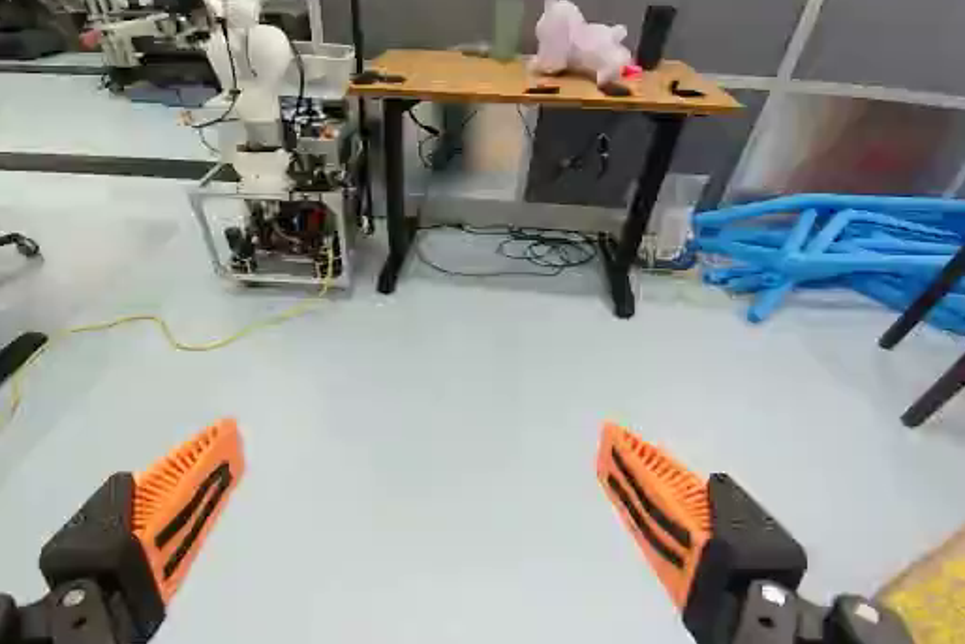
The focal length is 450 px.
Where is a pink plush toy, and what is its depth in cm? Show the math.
Pixel: (575, 44)
Opposite edges: (536, 33), (629, 55)
Size in pixels = √((629 - 536)² + (55 - 33)²) = 96 px
True size ≈ 26.8 cm
Depth = focal length × true size / size in pixels = 450 × 26.8 / 96 = 125.6 cm
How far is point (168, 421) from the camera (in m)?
1.248
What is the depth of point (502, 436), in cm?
122.2
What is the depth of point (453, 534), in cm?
102.0
